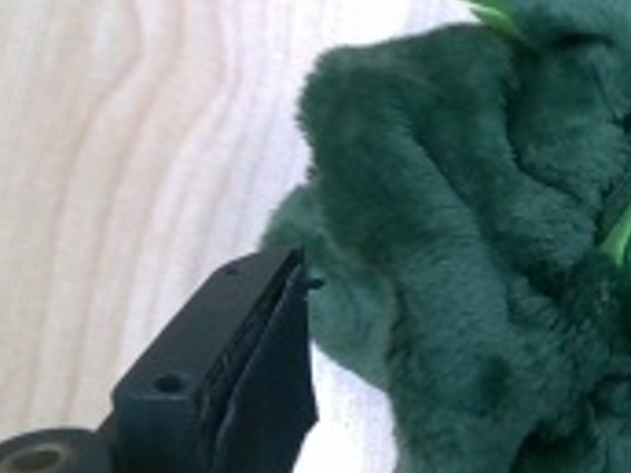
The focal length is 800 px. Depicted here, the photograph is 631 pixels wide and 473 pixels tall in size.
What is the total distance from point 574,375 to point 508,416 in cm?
1.2

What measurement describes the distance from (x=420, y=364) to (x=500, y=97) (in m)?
0.048

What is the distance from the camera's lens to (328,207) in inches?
5.52

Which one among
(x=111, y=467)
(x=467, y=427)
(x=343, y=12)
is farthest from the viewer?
(x=343, y=12)

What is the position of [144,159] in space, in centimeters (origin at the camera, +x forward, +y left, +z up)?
(23.1, 4.5, 2.1)

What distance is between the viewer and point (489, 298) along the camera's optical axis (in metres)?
0.119

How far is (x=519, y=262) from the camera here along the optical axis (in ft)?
0.404

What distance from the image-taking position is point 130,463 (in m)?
0.073

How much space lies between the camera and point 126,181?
0.231 meters

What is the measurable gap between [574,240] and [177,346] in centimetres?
6.8

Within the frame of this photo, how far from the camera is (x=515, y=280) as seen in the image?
0.122 m

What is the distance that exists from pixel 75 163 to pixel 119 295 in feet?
0.128

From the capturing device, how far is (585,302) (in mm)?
119

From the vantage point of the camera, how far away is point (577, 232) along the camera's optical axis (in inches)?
4.78

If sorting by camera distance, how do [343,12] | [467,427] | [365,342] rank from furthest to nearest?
1. [343,12]
2. [365,342]
3. [467,427]

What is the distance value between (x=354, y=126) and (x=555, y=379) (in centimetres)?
5.5

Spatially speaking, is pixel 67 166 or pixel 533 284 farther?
pixel 67 166

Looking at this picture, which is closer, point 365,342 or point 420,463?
point 420,463

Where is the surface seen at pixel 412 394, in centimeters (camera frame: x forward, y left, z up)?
(11.9, -1.5, -2.4)

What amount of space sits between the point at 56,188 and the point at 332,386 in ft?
0.309

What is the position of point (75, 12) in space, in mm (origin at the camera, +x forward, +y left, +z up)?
(240, 66, 63)

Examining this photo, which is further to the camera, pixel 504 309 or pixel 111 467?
pixel 504 309

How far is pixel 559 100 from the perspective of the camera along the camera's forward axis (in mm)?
127
